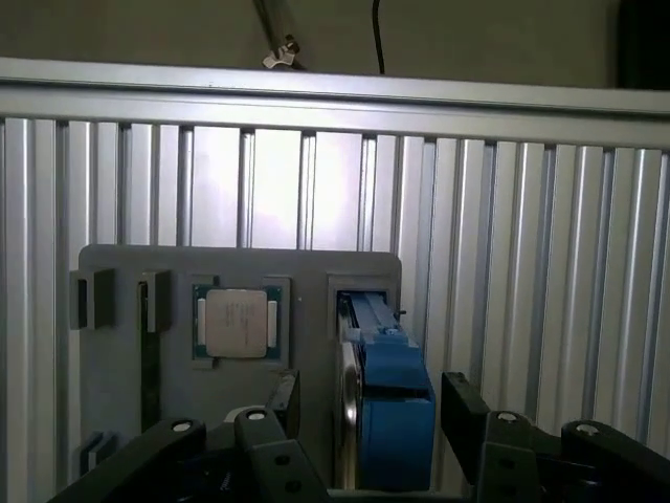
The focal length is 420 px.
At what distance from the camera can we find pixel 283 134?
265 millimetres

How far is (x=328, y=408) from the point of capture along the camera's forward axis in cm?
26.8

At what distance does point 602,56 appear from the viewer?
0.958 m

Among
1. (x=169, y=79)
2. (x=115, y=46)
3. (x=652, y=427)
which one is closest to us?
(x=169, y=79)

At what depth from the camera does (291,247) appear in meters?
0.268

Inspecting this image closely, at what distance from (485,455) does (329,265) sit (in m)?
0.183

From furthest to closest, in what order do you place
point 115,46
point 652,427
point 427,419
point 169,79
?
point 115,46, point 652,427, point 169,79, point 427,419

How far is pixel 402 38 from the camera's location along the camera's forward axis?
942 millimetres

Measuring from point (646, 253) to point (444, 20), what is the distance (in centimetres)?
86.0

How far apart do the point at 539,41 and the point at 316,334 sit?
1.002m

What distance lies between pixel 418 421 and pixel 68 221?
0.258m

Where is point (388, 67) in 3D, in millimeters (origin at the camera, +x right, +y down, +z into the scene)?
(121, -431, 941)

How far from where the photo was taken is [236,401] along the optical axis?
0.877ft

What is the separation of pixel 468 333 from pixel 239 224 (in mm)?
168

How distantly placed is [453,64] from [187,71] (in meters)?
0.845

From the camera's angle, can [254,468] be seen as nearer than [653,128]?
Yes

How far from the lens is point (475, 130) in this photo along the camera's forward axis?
10.54 inches

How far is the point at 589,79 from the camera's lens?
37.70 inches

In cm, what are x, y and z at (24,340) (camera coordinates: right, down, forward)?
(-20.5, 5.5, 27.0)

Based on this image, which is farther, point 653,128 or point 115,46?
point 115,46

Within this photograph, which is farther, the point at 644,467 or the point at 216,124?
the point at 216,124

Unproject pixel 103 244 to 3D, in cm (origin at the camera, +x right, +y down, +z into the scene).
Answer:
(-14.8, -0.8, 26.2)

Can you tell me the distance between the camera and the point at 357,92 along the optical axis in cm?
26.2
